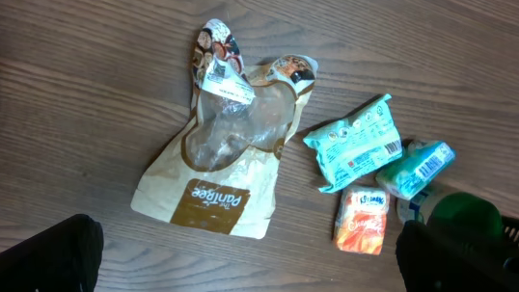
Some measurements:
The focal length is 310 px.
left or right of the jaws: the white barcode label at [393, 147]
Right.

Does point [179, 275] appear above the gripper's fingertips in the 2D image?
No.

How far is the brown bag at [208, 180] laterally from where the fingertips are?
1.5 inches to the left.

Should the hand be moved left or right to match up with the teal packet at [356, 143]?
Right.

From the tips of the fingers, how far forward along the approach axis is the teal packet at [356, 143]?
About 9.3 inches.

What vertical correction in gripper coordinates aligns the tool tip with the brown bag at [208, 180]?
4.6 inches down.

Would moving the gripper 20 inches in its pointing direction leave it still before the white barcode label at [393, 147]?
No.

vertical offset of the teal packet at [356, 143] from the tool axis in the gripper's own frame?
4.1 inches down.

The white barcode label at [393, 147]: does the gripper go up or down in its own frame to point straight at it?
Down.

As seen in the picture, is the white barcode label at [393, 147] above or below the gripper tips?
Above.

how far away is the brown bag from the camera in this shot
About 12.3 inches.

